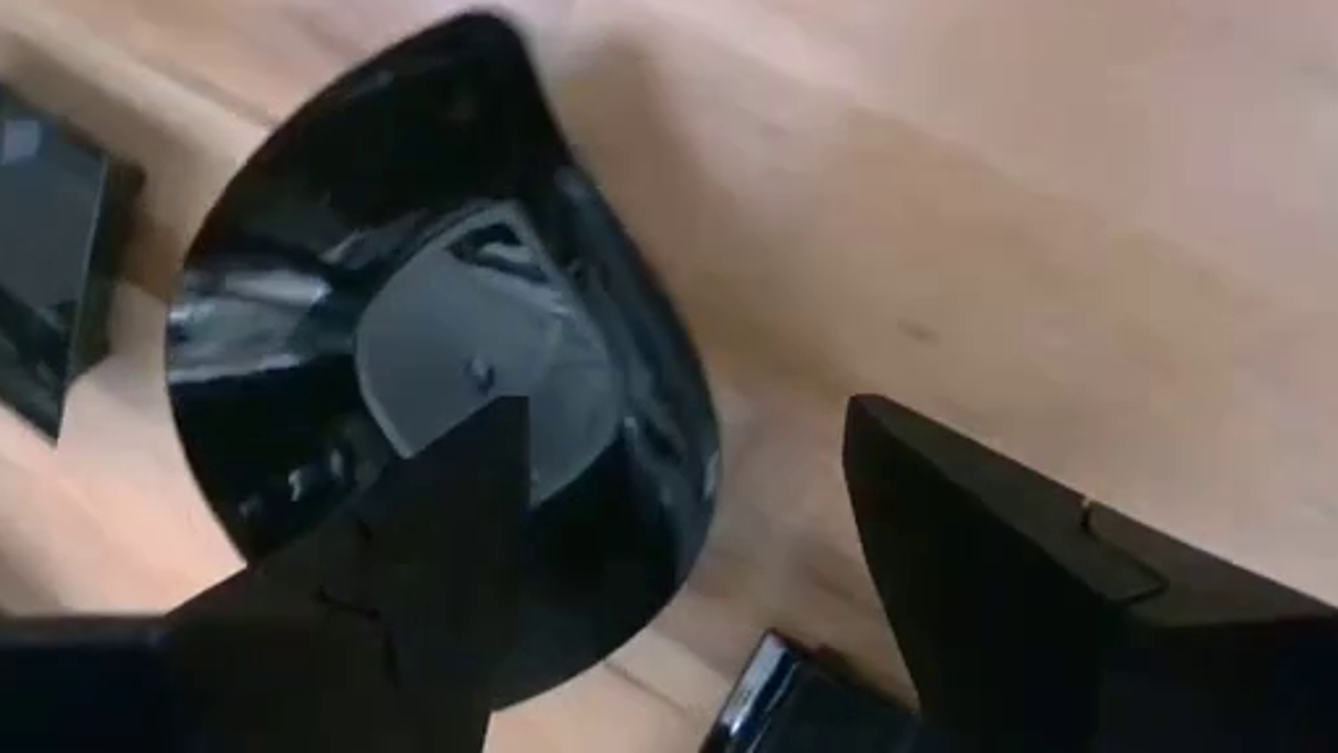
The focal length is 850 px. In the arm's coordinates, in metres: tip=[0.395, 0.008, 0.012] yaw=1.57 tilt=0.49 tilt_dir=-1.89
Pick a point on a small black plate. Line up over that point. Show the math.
Small black plate: at (1, 198)
Where the gripper would land: (702, 425)
Offset right in the picture ~ -0.146 m
Offset up in the picture ~ 0.022 m
Picture right, in the arm's axes = (cos(yaw), sin(yaw)) = (cos(1.57), sin(1.57)) = (0.001, 1.000)
Picture up, in the arm's axes = (-sin(yaw), cos(yaw)) = (-1.000, 0.001)
Move = offset right * picture right + offset up * picture up = -0.146 * (0.001, 1.000) + 0.022 * (-1.000, 0.001) = (-0.022, -0.146) m
Target = tip + move = (0.395, 0.008) + (-0.022, -0.146) = (0.373, -0.138) m
Distance to move = sqrt((-0.022)**2 + (-0.146)**2) = 0.148 m
Already lined up (within 0.02 m)? 0.148 >= 0.02, so no
